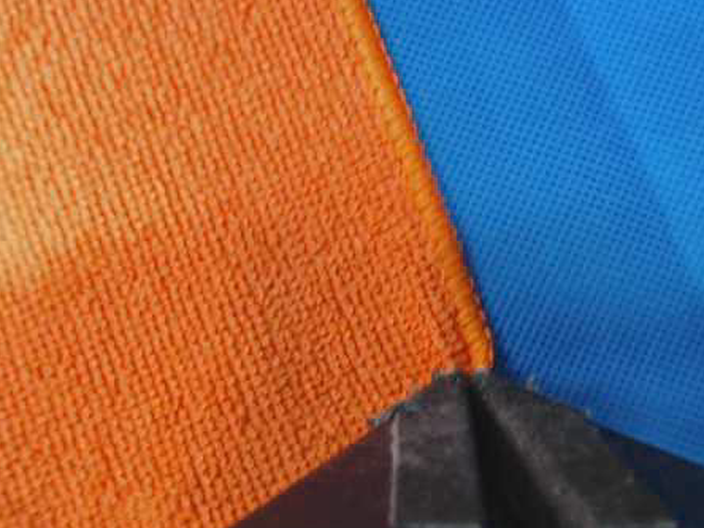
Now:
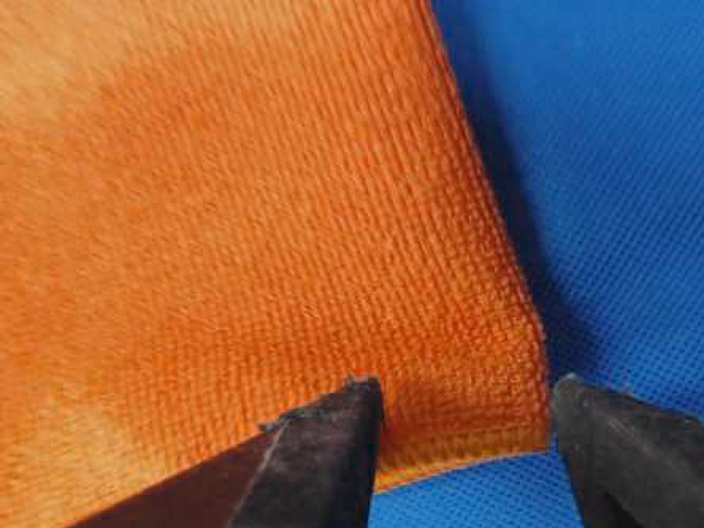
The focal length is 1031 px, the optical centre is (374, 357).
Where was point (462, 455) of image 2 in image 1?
out of view
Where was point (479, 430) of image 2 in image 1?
out of view
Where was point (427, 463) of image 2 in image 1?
out of view
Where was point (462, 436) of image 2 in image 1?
out of view
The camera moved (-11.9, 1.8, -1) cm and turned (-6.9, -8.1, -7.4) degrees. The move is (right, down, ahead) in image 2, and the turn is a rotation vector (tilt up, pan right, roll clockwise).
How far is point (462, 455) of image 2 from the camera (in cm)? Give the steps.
Same point in image 1: out of view, so can't triangulate
Depth by eye ≈ 18.0 cm
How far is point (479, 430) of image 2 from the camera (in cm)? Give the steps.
Same point in image 1: out of view, so can't triangulate
Depth by eye ≈ 18.0 cm
